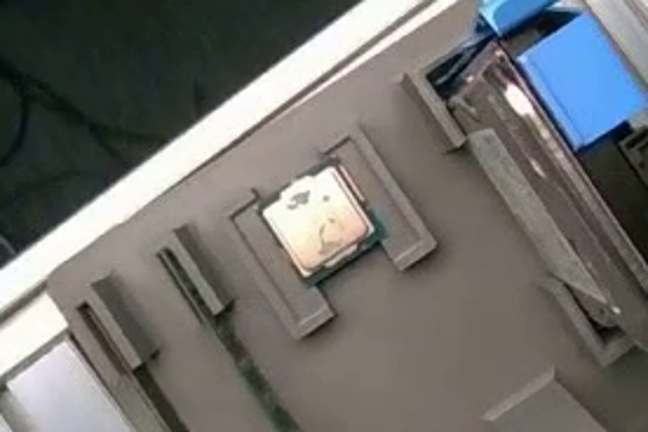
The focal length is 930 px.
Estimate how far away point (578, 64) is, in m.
0.215
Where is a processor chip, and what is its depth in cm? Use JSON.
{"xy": [320, 221], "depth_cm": 35.2}
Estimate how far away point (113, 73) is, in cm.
119.9
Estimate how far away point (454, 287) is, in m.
0.362
